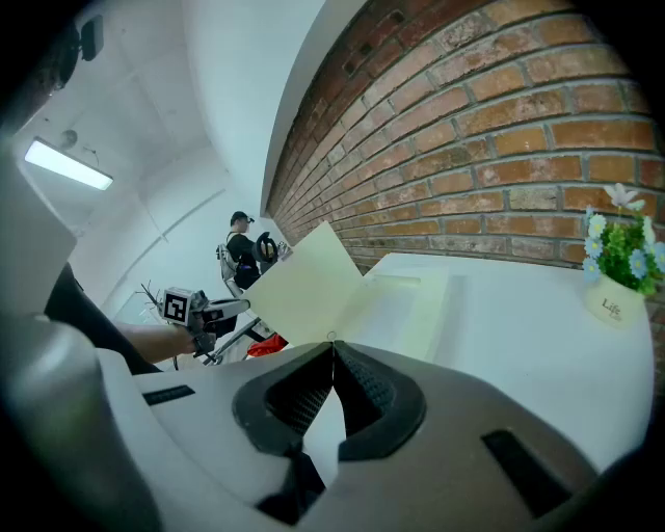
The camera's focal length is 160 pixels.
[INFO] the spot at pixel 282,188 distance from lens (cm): 122
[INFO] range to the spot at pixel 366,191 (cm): 57
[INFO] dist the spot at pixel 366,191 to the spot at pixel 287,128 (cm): 46
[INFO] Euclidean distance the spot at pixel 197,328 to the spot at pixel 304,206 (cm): 101
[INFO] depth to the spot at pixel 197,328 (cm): 26
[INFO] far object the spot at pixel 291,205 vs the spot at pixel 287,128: spot at pixel 291,205
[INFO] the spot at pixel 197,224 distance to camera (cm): 196
